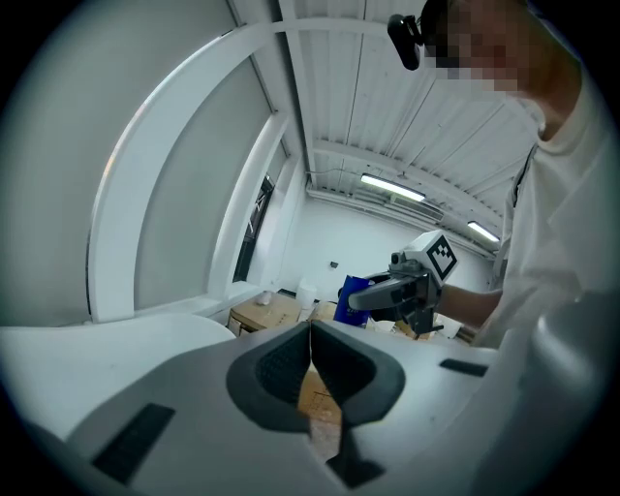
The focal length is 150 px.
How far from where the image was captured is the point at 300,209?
335.2 cm

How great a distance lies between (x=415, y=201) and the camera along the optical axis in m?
2.671

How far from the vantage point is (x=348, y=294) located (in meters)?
0.203

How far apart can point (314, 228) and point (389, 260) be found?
2.085 metres

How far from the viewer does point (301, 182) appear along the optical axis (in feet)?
9.120

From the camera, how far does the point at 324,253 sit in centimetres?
352.8

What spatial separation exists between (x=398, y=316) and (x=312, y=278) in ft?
10.984

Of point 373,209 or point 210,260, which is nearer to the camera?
point 210,260

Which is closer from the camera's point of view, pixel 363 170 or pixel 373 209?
pixel 363 170

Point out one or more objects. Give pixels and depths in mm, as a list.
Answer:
- bottle (348,312): 197 mm

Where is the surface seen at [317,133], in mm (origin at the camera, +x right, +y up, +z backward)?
(118, 1789, -1937)

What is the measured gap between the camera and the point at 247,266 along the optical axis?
210.4cm

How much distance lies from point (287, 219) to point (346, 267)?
187.0 centimetres

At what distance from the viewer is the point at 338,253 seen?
3.518 metres

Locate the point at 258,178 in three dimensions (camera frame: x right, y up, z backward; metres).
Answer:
(-0.493, 0.666, -1.287)

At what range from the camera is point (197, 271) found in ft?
3.531

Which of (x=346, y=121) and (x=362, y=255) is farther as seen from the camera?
(x=362, y=255)

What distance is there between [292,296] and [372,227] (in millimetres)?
2610
